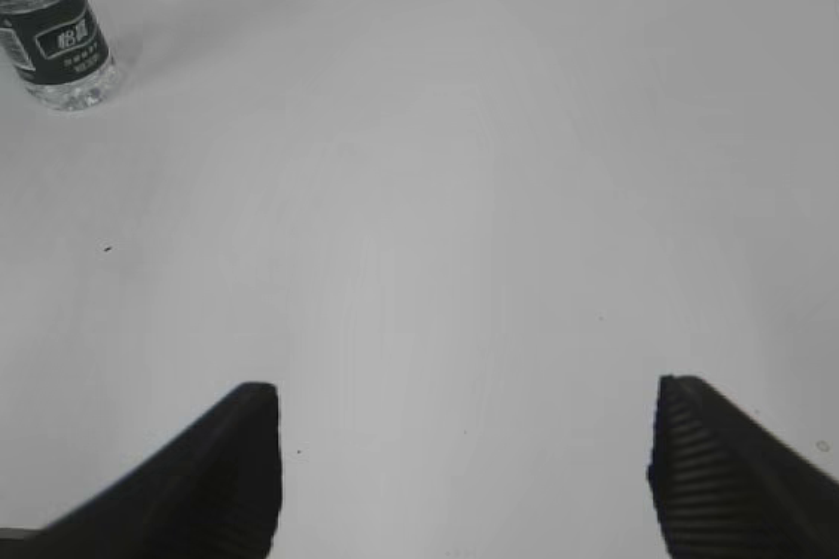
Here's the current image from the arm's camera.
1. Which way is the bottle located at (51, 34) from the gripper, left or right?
Left.
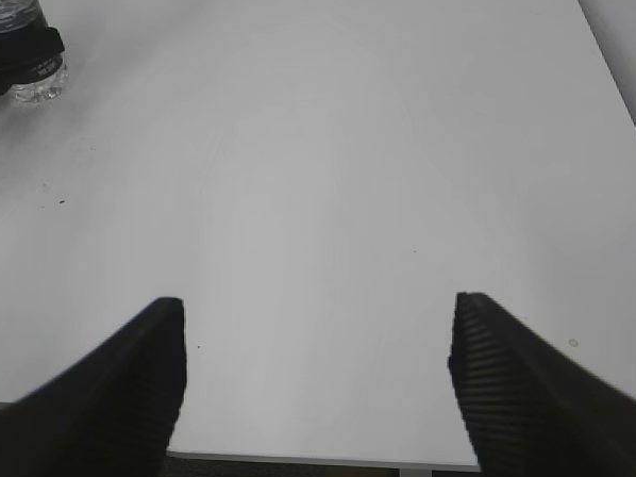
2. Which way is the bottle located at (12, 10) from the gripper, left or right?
Left.
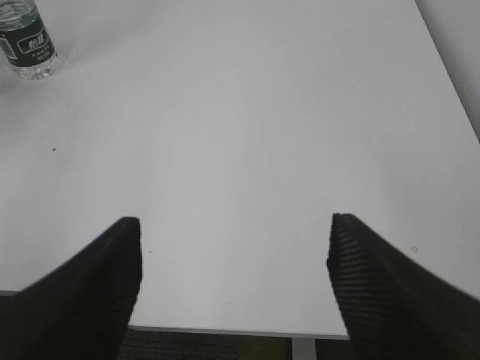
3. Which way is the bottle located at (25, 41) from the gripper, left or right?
Left.
